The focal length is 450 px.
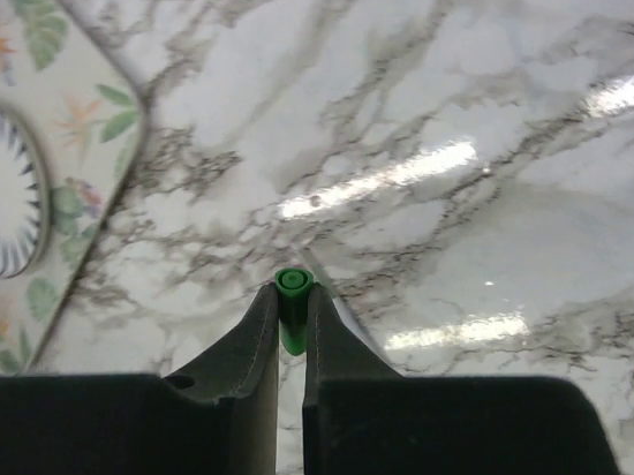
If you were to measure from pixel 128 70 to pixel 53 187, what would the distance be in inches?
6.44

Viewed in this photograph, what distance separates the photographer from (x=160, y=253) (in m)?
0.43

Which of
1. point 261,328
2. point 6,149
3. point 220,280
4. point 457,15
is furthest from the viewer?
point 6,149

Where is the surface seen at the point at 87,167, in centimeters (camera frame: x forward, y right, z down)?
(44.8, -22.9, -7.0)

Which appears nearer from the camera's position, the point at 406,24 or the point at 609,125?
the point at 609,125

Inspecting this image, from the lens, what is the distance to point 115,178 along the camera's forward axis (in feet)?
1.41

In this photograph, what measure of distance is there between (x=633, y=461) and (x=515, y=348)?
0.291ft

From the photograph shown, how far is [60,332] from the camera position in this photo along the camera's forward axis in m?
0.54

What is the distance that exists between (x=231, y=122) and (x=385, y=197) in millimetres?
142

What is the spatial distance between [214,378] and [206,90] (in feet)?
1.09

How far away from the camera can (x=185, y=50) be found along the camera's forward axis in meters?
0.37

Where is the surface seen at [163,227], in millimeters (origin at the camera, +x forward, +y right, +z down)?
(419, -143, -9)

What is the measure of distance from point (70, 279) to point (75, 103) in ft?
0.61

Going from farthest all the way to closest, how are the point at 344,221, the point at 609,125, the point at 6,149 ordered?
the point at 6,149, the point at 344,221, the point at 609,125

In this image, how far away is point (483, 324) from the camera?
292 millimetres

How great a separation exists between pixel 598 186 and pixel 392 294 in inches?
5.61

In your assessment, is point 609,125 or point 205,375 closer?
point 205,375

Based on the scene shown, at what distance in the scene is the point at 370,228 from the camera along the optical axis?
1.047ft

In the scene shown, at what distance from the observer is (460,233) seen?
0.29m

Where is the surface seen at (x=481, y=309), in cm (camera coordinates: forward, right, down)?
(29.2, 10.6, 4.6)

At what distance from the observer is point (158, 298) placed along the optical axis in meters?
0.44

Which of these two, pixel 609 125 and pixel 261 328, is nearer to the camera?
pixel 261 328

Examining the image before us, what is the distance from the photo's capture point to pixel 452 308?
301mm
